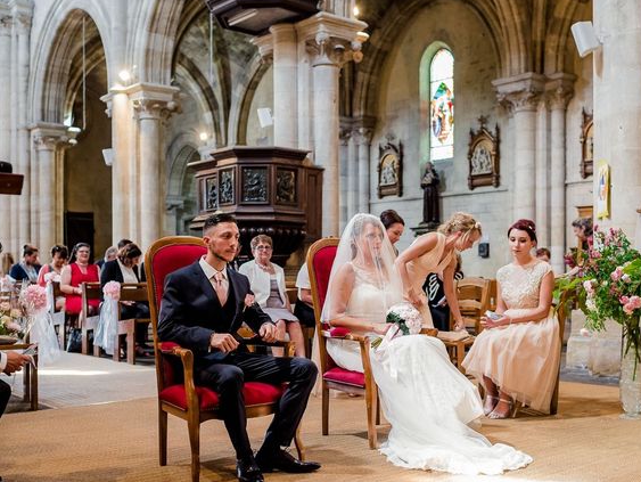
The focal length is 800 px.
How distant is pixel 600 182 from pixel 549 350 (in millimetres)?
2491

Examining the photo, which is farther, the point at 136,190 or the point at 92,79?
the point at 92,79

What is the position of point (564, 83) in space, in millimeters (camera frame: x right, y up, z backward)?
(4958, 3197, -16185)

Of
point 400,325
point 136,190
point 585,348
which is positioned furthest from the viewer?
point 136,190

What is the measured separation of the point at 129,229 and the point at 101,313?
5.96 m

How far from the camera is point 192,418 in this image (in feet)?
12.5

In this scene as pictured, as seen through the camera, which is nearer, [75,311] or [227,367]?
[227,367]

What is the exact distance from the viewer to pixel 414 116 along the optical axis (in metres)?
19.4

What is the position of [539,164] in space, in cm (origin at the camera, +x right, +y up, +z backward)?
(450, 157, -1637)

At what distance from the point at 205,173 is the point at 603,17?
5.31 meters

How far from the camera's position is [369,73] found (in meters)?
20.3

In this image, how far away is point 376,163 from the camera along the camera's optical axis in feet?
66.9

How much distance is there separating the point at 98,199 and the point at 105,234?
3.81ft

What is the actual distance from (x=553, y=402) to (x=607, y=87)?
10.8 feet

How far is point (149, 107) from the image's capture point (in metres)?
15.3

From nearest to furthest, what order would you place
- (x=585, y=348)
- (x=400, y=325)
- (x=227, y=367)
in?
(x=227, y=367) < (x=400, y=325) < (x=585, y=348)

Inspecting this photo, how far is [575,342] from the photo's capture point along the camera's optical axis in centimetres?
796

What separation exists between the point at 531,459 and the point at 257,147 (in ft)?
20.6

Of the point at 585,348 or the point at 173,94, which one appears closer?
the point at 585,348

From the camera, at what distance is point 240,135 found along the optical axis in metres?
23.8

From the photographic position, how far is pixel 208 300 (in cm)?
408

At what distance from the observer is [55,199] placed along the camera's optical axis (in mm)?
20593

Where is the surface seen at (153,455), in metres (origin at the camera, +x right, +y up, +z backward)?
(-0.94, -1.20, -4.45)
